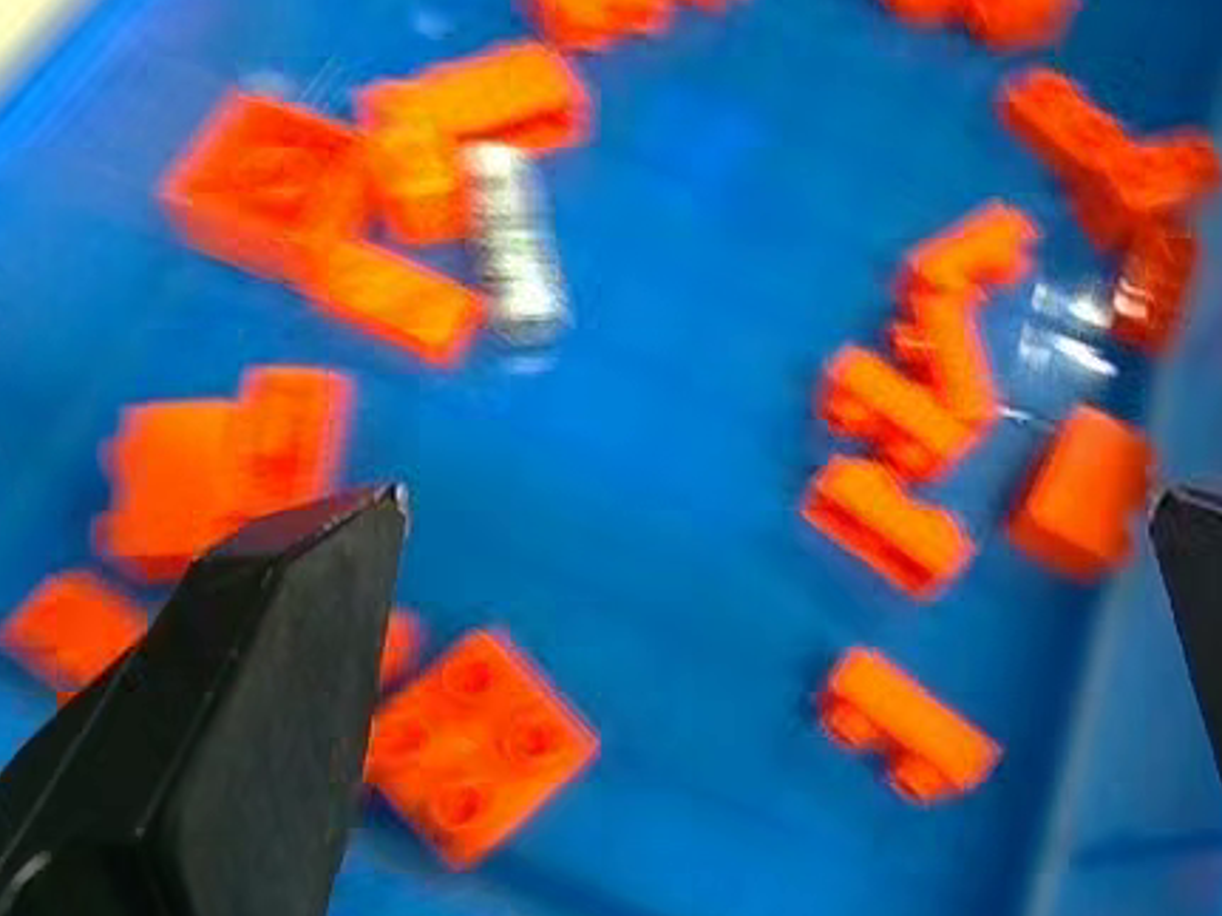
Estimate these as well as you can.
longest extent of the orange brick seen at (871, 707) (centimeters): 3.1
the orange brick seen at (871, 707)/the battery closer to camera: orange brick
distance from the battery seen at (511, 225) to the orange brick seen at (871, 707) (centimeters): 12.2
